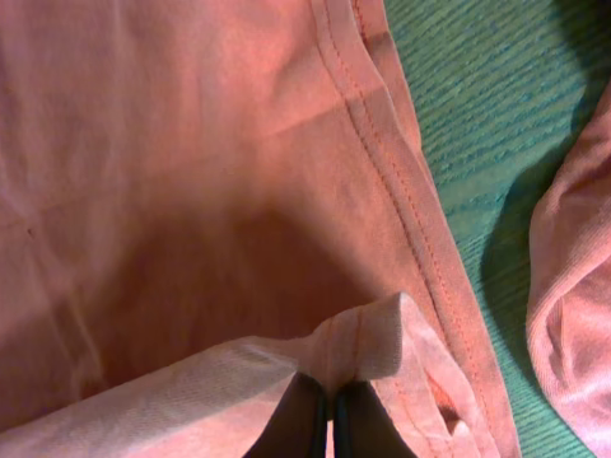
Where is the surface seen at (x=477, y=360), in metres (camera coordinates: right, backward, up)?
(0.062, -0.144, -0.047)

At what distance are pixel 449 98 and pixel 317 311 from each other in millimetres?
90

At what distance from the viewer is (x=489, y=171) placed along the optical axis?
0.450ft

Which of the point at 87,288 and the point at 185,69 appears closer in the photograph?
the point at 185,69

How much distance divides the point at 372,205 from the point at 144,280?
10.0cm

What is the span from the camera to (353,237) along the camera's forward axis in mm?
151

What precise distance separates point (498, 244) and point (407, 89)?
6.2 centimetres

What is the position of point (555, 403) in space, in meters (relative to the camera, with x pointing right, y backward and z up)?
(0.085, -0.135, -0.060)

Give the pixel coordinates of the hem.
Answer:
(364,337)

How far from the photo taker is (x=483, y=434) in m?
0.145

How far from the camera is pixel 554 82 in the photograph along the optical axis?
5.07 inches

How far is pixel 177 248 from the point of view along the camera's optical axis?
0.170 m

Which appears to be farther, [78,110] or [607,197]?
[78,110]

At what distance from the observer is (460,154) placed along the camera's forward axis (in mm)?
139

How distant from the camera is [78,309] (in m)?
0.185

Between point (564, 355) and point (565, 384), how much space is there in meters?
0.012

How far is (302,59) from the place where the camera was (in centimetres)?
14.6
